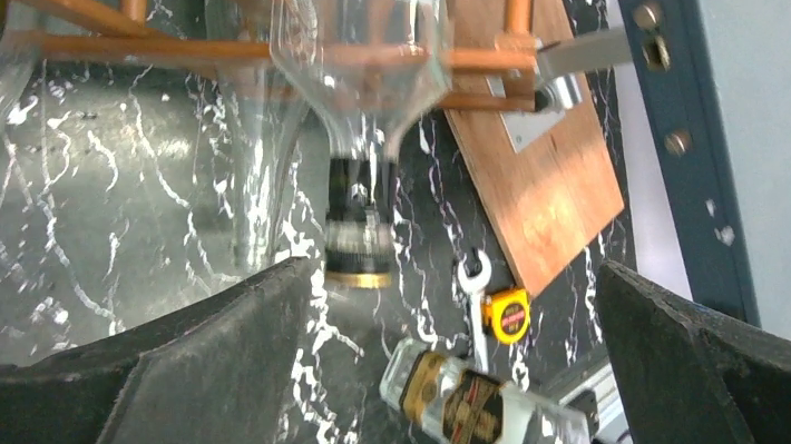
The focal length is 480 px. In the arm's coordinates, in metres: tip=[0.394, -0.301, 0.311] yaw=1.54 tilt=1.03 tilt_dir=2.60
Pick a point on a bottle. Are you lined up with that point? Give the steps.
Bottle: pixel (505, 427)
Spot straight below the gripper: (359, 250)
Gap right in the picture ≈ 0.151 m
Gap up in the picture ≈ -0.145 m
Picture right, in the arm's axes = (cos(yaw), sin(yaw)) = (cos(1.54), sin(1.54)) = (0.031, 1.000)
Picture up, in the arm's axes = (-sin(yaw), cos(yaw)) = (-1.000, 0.031)
Move = gap right × picture right + gap up × picture up = 0.151 × (0.031, 1.000) + (-0.145) × (-1.000, 0.031) = (0.150, 0.147) m
Goal = tip + move = (0.394, -0.301) + (0.150, 0.147) = (0.544, -0.154) m
Distance to move = √(0.150² + 0.147²) = 0.210 m
Lined up (within 0.02 m)? 0.210 ≥ 0.02, so no
